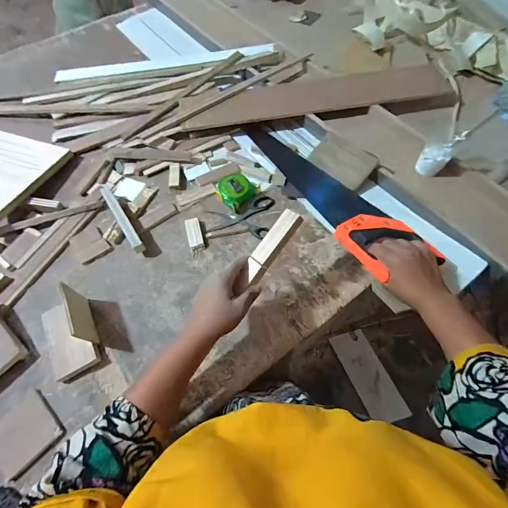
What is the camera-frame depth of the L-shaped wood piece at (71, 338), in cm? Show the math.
Edges: (60, 282), (85, 372)
Physical size across the view ~ 14.7 cm
Size in pixels = sqrt((85 - 60)**2 + (372 - 282)**2) = 93 px
Focal length ~ 290 px
Distance = focal length * physical size / size in pixels = 290 * 14.7 / 93 = 45.8 cm
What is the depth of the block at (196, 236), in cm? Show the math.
Edges: (191, 218), (198, 250)
Physical size across the view ~ 6.4 cm
Size in pixels = sqrt((198 - 191)**2 + (250 - 218)**2) = 33 px
Distance = focal length * physical size / size in pixels = 290 * 6.4 / 33 = 56.2 cm
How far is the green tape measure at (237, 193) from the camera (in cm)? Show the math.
Edges: (223, 177), (249, 204)
Physical size across the view ~ 8.0 cm
Size in pixels = sqrt((249 - 223)**2 + (204 - 177)**2) = 37 px
Distance = focal length * physical size / size in pixels = 290 * 8.0 / 37 = 62.7 cm
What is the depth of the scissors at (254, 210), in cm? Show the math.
Edges: (207, 230), (266, 232)
Physical size across the view ~ 12.2 cm
Size in pixels = sqrt((266 - 207)**2 + (232 - 230)**2) = 59 px
Distance = focal length * physical size / size in pixels = 290 * 12.2 / 59 = 60.0 cm
